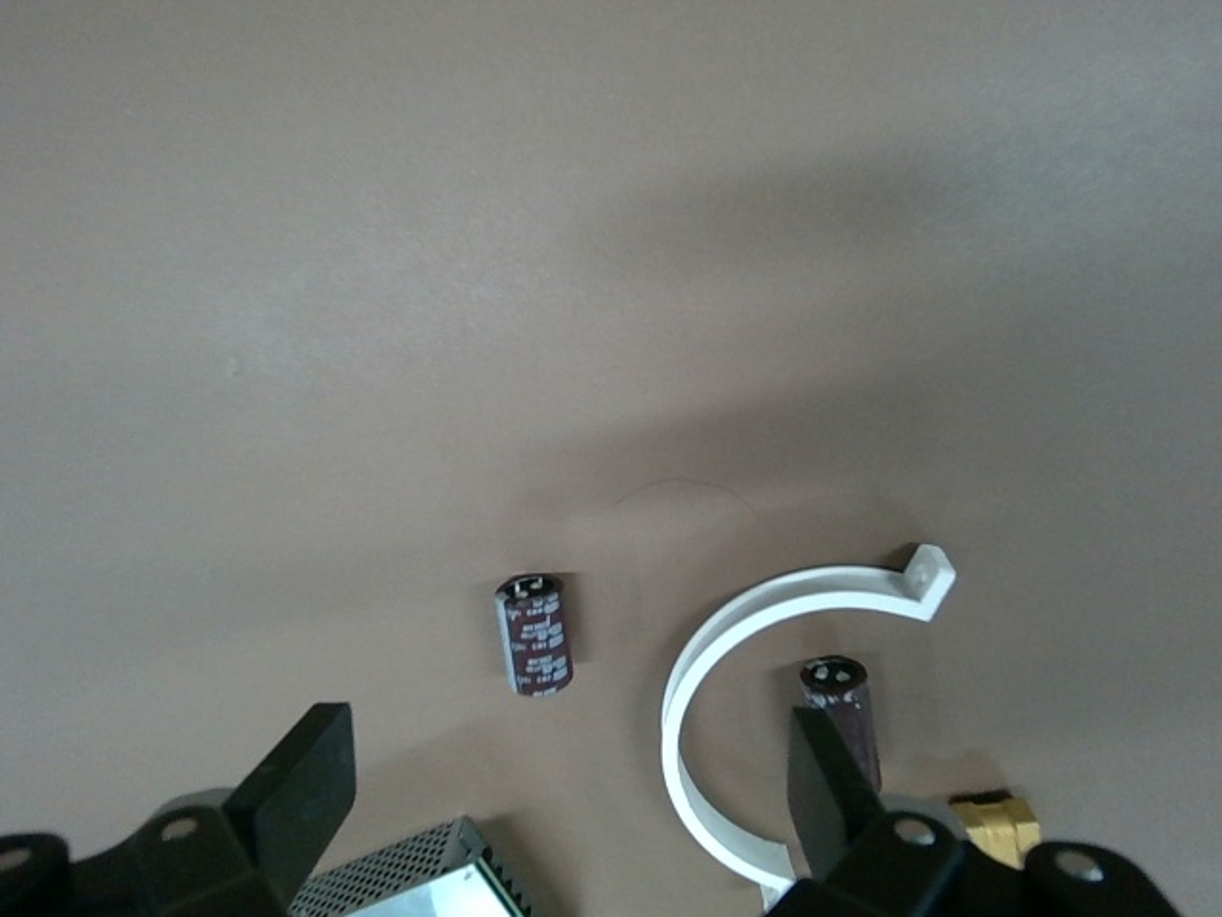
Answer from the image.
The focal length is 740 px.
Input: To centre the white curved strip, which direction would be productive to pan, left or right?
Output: right
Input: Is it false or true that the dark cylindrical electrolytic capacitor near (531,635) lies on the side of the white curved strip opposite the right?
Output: true
